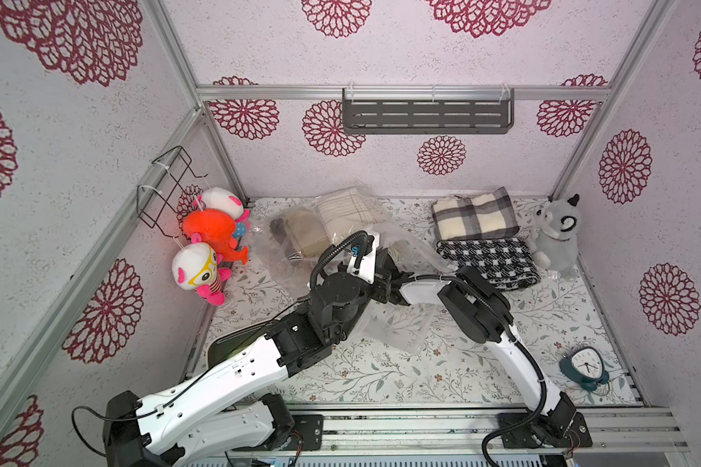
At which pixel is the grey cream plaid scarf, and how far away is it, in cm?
(491, 214), 110.1 cm
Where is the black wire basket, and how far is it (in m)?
(158, 196), 0.766 m
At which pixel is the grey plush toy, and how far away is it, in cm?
(552, 240), 96.2 cm
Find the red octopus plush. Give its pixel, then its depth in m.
(216, 229), 0.896 m
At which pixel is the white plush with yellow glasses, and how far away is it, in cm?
(196, 267), 81.4 cm
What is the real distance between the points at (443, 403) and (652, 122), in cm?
87.4
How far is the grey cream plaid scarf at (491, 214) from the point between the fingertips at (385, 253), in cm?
55.7
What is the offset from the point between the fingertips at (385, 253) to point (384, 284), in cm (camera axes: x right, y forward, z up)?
-0.2, -10.2, -4.7
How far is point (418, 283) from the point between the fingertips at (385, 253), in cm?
12.6
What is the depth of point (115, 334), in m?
0.69
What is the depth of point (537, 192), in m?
1.26
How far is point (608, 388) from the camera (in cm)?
79.7
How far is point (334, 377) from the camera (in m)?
0.84
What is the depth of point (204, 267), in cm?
82.0
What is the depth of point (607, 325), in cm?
97.6
